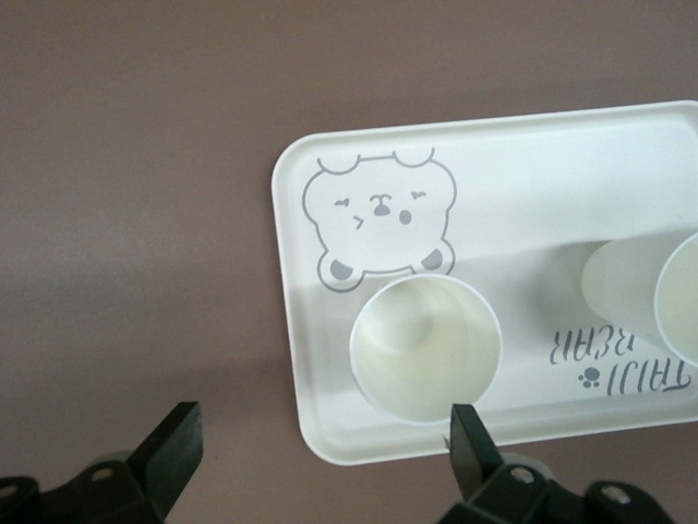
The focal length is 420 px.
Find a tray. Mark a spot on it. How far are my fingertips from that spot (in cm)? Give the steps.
Where the fingertips would meet: at (325, 427), depth ≈ 16.4 cm
Tray: at (500, 204), depth ≈ 28.5 cm
Forward = object depth - fingertip depth = 28.5 - 16.4 = 12.1 cm
Right of the fingertips ≈ 11.0 cm
Down from the fingertips ≈ -10.4 cm
Straight-line distance = sqrt(forward^2 + right^2 + down^2) = sqrt(12.1^2 + 11.0^2 + (-10.4)^2) = 19.4 cm
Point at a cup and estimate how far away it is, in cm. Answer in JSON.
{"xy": [425, 343], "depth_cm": 28.8}
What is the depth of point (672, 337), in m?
0.240
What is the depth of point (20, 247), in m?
0.277
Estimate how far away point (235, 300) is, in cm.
28.6
